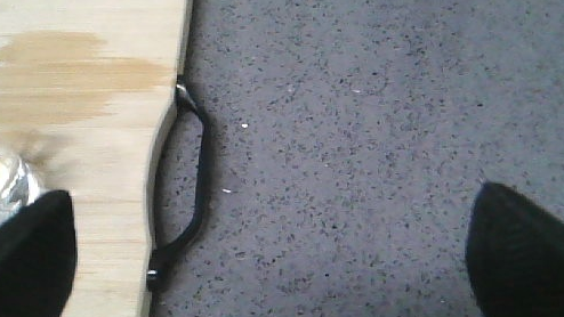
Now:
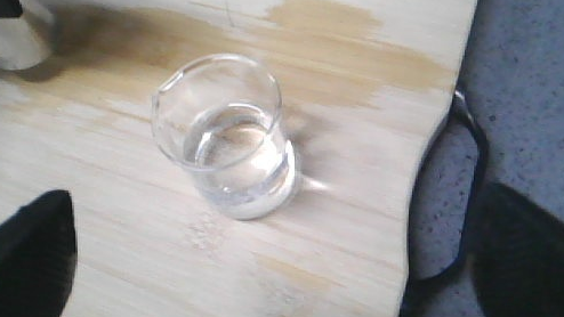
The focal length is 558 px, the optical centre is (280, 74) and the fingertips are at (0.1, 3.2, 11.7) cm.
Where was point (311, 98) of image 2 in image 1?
[47, 120]
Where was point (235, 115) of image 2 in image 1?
out of view
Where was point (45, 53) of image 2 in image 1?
out of view
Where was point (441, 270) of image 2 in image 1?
[182, 233]
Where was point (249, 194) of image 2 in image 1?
out of view
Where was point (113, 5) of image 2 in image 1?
out of view
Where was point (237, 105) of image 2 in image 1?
out of view
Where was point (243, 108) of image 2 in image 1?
out of view
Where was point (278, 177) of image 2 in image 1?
[17, 195]
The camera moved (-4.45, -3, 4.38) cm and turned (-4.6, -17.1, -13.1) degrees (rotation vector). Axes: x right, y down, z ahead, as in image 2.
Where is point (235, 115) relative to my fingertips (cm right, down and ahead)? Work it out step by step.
Same point in image 1: out of view, so can't triangulate
Estimated depth ≈ 26.0 cm
Right of the camera = (x − centre x) × depth ÷ focal length = (235 − 280) × 26.0 ÷ 558 = -2.1 cm
Down from the camera = (y − centre y) × depth ÷ focal length = (115 − 74) × 26.0 ÷ 558 = 1.9 cm
Offset = (right, down, depth) − fingertips = (-2.1, 1.9, 26.0) − (0.1, 3.2, 11.7) = (-2.2, -1.3, 14.3) cm
Would closing now pinch that exact spot? no
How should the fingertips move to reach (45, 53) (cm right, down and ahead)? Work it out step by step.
Same point in image 1: out of view, so can't triangulate
Estimated depth ≈ 29.0 cm
Right of the camera = (x − centre x) × depth ÷ focal length = (45 − 280) × 29.0 ÷ 558 = -12.2 cm
Down from the camera = (y − centre y) × depth ÷ focal length = (53 − 74) × 29.0 ÷ 558 = -1.1 cm
Offset = (right, down, depth) − fingertips = (-12.2, -1.1, 29.0) − (0.1, 3.2, 11.7) = (-12.3, -4.3, 17.3) cm
Would closing now pinch that exact spot? no
